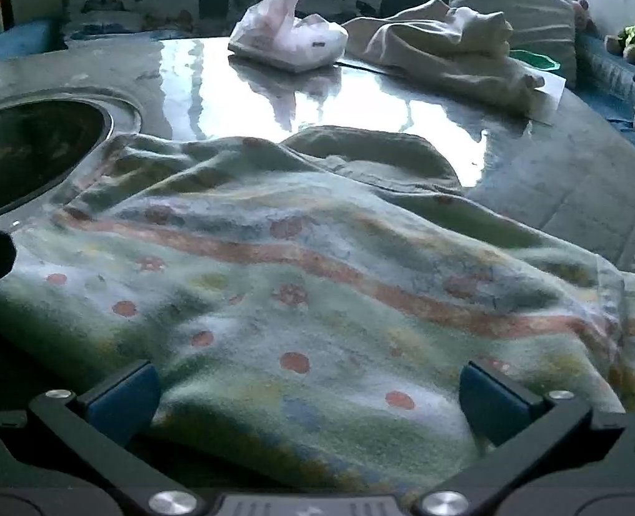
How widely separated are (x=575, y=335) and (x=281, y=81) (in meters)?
0.36

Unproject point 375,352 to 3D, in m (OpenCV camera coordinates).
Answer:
(0.019, 0.031, 0.152)

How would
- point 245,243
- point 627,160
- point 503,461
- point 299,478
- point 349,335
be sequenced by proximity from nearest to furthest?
point 503,461
point 299,478
point 349,335
point 245,243
point 627,160

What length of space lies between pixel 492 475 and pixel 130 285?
0.492 feet

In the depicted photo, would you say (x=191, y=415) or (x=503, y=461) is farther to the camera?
(x=191, y=415)

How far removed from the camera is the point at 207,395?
0.437ft

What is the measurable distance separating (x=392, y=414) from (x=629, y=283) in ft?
0.49

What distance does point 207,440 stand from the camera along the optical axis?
12.8cm

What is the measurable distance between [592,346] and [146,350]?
160 millimetres

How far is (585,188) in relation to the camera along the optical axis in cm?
29.5

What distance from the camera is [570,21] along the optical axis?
1.58m

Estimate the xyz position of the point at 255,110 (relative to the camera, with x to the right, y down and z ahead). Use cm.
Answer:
(-5.0, -12.0, 36.3)

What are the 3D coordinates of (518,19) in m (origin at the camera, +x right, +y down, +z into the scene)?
(0.818, -0.963, 1.579)

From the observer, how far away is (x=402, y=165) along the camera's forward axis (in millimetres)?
268

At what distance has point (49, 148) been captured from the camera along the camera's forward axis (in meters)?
0.32

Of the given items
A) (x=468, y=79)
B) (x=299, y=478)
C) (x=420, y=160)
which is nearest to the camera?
(x=299, y=478)

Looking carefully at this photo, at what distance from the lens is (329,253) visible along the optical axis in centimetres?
18.5

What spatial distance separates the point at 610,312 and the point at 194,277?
17.3 cm

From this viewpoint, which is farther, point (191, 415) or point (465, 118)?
point (465, 118)

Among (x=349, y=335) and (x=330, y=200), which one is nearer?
(x=349, y=335)

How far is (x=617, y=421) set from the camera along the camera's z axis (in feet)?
0.24

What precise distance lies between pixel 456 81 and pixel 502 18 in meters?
0.12

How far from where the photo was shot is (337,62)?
1.562 feet
